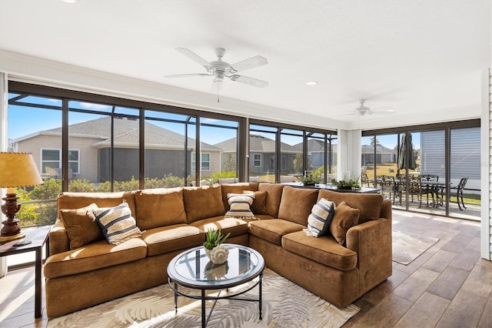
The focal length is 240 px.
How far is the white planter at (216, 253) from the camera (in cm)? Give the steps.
Edges: (207, 256), (229, 251)
Actual size: about 19.9 cm
Apparent size = sqrt((229 - 207)^2 + (256 - 251)^2) = 23 px
Depth = focal length * actual size / apparent size = 240 * 19.9 / 23 = 207.7 cm
